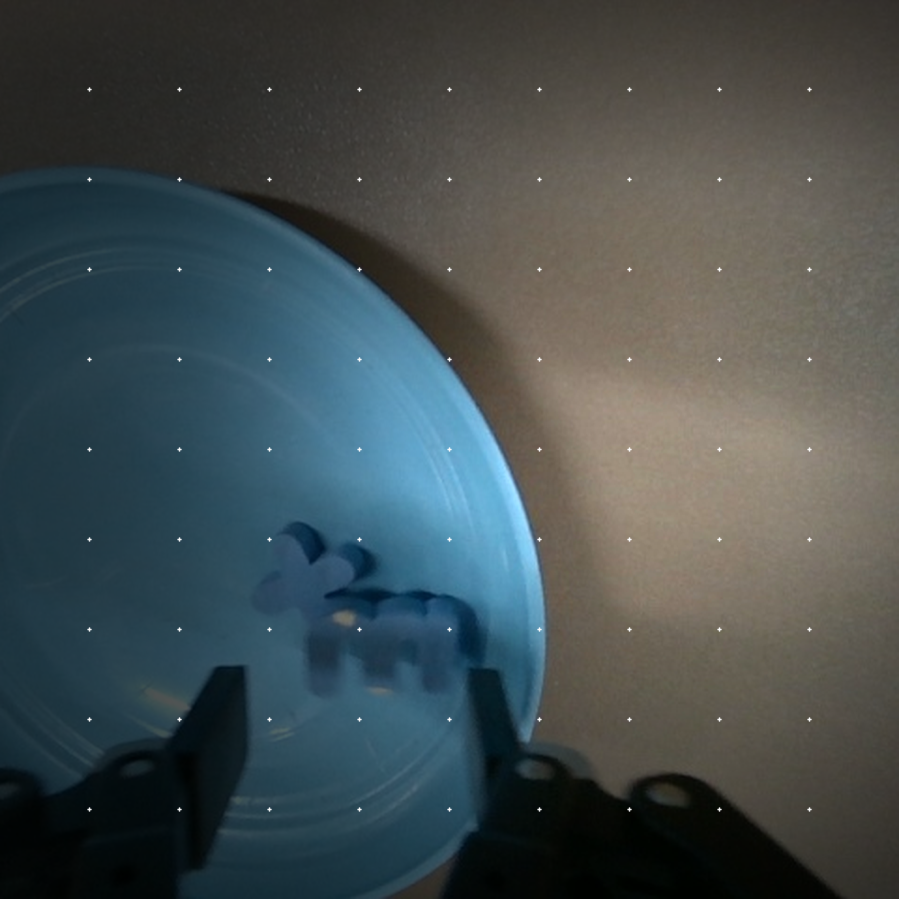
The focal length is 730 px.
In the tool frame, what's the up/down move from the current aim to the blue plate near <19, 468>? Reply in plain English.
The gripper's vertical error to the blue plate near <19, 468>, expressed in its own frame, is 5.6 centimetres up.
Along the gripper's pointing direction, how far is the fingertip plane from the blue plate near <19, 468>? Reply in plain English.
Depth-wise, along the approach, the blue plate near <19, 468> lies in front of the fingers by 4.0 centimetres.
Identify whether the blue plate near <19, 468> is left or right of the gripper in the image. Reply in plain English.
With respect to the fingers, the blue plate near <19, 468> is located on the left.
